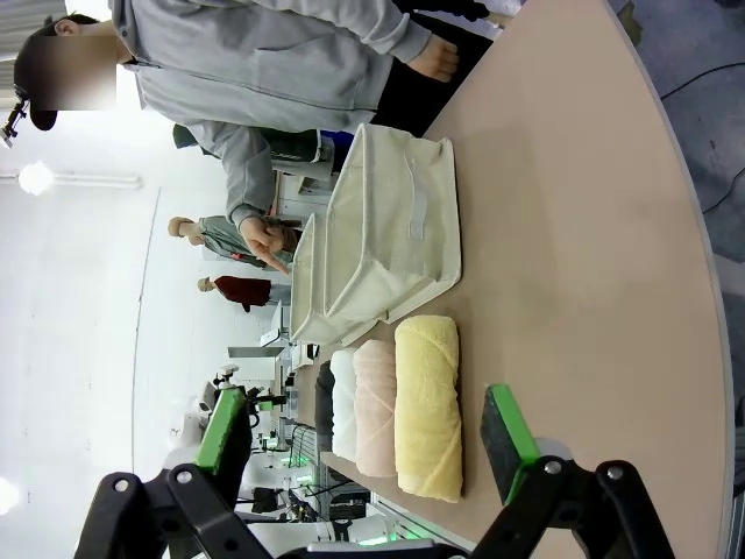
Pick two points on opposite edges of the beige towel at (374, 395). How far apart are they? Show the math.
Actual span ≈ 21.4 cm
Edges: (374, 340), (374, 476)
Span in pixels = 476 − 340 = 136 px
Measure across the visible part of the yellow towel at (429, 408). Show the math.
Actual span ≈ 7.5 cm
Edges: (395, 408), (458, 408)
Span in pixels = 458 − 395 = 63 px
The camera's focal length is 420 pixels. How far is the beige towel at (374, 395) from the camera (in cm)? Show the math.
Distance = focal length × actual span ÷ span in pixels = 420 × 21.4 ÷ 136 = 66.1 cm
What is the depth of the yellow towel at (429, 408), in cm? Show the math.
Distance = focal length × actual span ÷ span in pixels = 420 × 7.5 ÷ 63 = 50.0 cm
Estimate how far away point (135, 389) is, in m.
4.688
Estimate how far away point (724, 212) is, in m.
0.847
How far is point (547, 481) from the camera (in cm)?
8.5
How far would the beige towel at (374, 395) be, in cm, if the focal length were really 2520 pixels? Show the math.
Distance = focal length × actual span ÷ span in pixels = 2520 × 21.4 ÷ 136 = 396.5 cm
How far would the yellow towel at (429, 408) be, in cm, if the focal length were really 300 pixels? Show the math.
Distance = focal length × actual span ÷ span in pixels = 300 × 7.5 ÷ 63 = 35.7 cm
